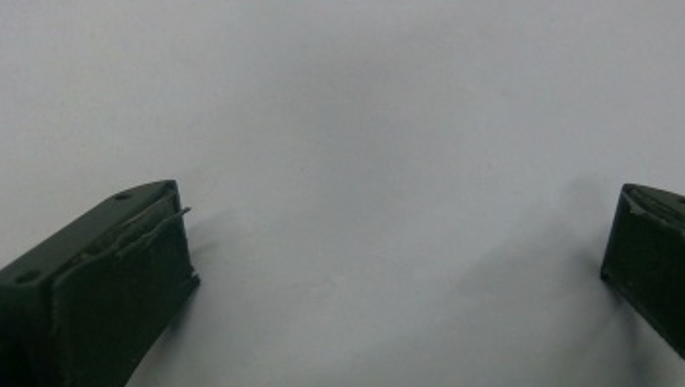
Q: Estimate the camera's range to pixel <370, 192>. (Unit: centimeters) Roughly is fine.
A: 12
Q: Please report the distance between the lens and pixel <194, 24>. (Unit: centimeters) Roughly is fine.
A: 15
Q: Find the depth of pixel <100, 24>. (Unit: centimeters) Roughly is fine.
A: 15
